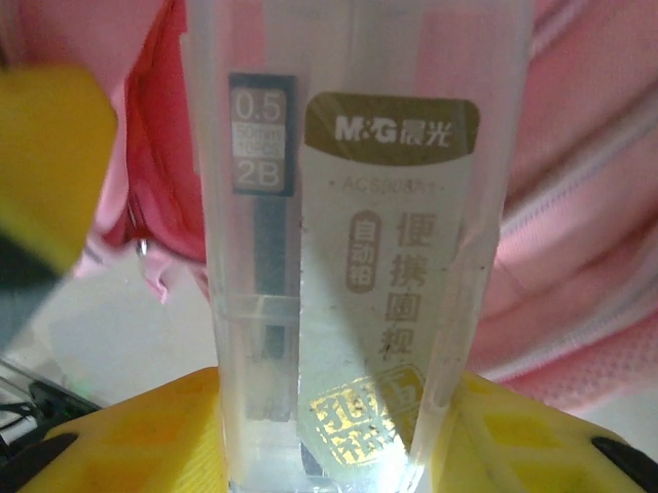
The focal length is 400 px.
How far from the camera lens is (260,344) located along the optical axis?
0.245 ft

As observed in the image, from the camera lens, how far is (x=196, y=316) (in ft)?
1.07

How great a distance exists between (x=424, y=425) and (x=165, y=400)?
51 mm

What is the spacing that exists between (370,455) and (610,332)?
0.530 ft

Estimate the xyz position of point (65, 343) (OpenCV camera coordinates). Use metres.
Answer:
(-0.293, 0.111, 0.448)

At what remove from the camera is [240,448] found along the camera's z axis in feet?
0.28

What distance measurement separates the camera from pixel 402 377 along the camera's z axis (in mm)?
76

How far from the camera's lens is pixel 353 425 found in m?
0.08

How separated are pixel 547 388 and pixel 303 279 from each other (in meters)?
0.19

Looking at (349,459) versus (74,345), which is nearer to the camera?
(349,459)

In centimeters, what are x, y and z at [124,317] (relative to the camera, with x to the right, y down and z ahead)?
(-18.9, 6.9, 37.8)

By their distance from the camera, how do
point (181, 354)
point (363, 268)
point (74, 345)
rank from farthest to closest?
point (74, 345), point (181, 354), point (363, 268)

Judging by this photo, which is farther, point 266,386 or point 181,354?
point 181,354

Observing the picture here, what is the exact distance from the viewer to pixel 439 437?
0.272ft

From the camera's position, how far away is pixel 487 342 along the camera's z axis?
0.21 metres

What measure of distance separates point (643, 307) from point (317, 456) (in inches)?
6.75

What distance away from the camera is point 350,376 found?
7.6cm

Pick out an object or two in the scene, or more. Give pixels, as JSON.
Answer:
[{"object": "clear pencil-lead box", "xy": [355, 205]}]
